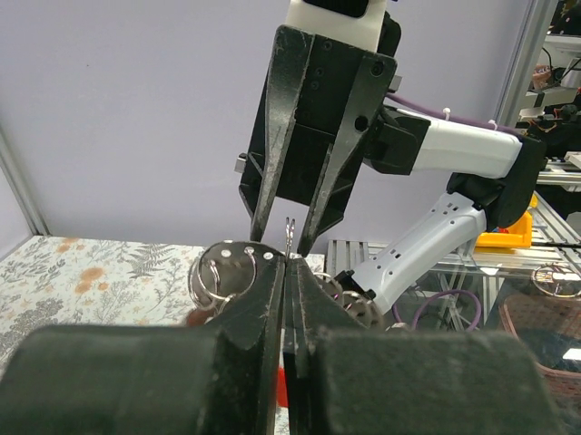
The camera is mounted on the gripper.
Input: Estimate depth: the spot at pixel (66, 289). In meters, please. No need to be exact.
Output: 0.69 meters
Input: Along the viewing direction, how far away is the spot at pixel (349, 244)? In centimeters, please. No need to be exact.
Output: 82 centimeters
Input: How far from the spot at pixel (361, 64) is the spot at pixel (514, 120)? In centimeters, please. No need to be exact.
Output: 56 centimeters
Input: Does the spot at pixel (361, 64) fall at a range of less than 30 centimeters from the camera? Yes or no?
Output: Yes
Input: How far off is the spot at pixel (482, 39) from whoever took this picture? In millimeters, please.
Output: 575 millimeters
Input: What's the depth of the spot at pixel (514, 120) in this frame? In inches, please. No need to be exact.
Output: 24 inches
